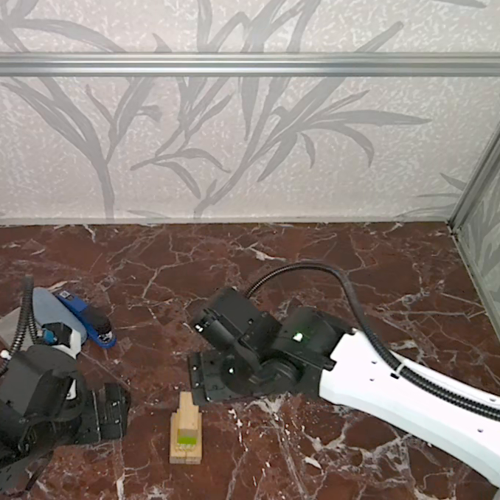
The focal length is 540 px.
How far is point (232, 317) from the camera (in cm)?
58.4
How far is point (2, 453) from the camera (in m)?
0.50
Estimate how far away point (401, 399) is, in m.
0.49
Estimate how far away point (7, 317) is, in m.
1.04
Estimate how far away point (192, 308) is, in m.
1.09
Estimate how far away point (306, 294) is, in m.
1.12
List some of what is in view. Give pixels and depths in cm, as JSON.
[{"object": "blue black tool", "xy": [97, 327], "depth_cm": 101.2}]
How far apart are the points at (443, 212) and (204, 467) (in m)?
0.84
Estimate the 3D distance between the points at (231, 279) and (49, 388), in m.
0.65
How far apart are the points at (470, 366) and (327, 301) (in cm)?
28.1
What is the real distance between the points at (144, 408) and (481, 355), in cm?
64.0
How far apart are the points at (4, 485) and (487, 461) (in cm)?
42.9
